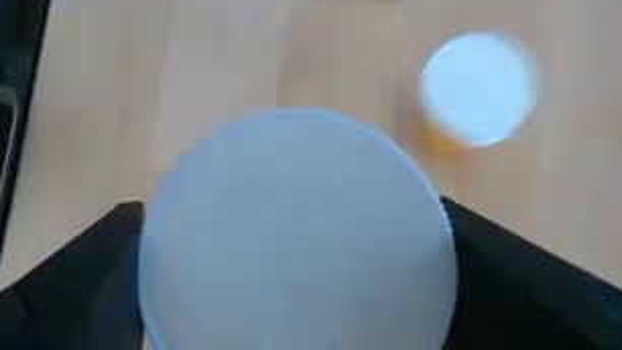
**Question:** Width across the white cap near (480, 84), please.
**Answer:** 1.1 inches

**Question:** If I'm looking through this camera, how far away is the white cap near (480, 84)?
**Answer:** 6.3 inches

